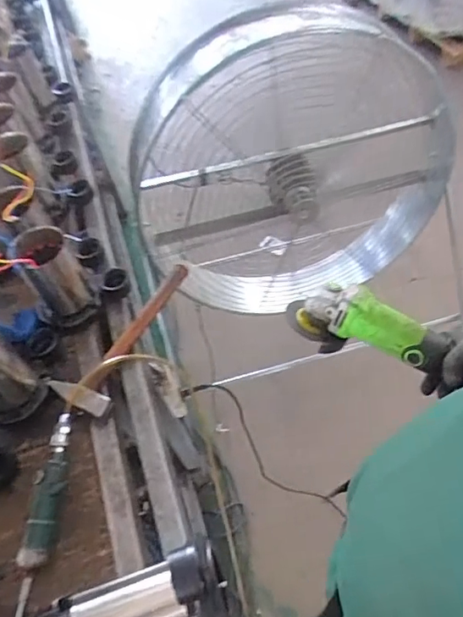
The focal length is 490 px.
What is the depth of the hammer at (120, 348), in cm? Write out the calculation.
Edges: (54, 391), (188, 269)
Actual size across the line of sight ≈ 33.3 cm
Apparent size = √((188 - 54)² + (391 - 269)²) = 181 px
Depth = focal length · actual size / apparent size = 490 · 33.3 / 181 = 90.1 cm
